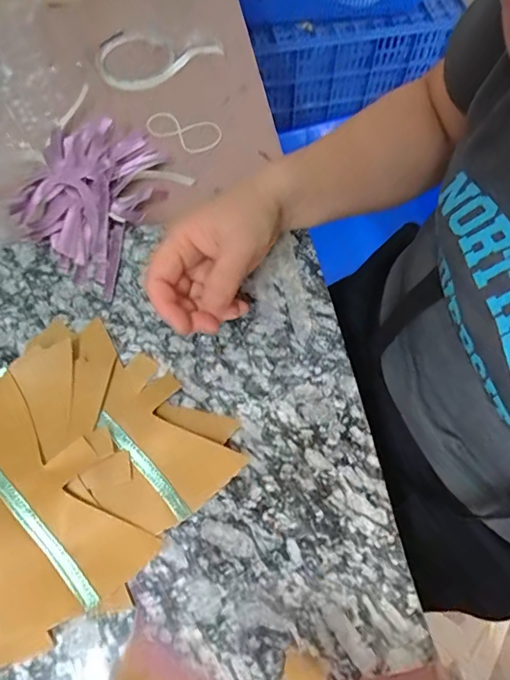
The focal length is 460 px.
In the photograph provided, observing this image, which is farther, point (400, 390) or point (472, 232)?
point (400, 390)

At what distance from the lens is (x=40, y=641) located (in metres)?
0.271

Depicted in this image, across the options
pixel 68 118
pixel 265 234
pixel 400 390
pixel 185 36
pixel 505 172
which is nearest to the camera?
pixel 505 172

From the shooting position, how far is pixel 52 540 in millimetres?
291

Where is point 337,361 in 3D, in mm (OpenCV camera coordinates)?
(62, 17, 353)

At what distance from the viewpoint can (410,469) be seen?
38.5cm

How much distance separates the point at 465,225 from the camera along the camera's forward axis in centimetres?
29.4

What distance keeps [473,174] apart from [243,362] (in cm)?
19.8

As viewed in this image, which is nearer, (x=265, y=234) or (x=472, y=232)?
(x=472, y=232)

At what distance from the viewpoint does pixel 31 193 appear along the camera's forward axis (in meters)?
0.394

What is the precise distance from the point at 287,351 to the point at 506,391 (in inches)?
5.91

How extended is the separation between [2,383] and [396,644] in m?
0.308

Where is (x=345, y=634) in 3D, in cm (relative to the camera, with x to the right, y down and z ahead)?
(5.4, 17.6, 27.7)

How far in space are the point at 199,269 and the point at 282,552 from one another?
0.203 m

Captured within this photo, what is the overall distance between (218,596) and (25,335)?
237 mm

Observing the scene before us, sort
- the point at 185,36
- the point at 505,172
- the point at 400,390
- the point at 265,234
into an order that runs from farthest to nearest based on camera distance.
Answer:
1. the point at 185,36
2. the point at 400,390
3. the point at 265,234
4. the point at 505,172

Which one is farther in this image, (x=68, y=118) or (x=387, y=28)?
(x=387, y=28)

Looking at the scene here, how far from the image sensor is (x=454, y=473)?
0.357 metres

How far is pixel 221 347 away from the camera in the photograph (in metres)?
0.358

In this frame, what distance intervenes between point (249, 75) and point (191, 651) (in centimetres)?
51.5

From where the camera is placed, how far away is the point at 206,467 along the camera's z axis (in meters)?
0.305

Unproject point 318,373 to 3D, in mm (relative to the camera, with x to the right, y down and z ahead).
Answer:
(48, 25, 349)

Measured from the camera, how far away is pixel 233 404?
0.338m
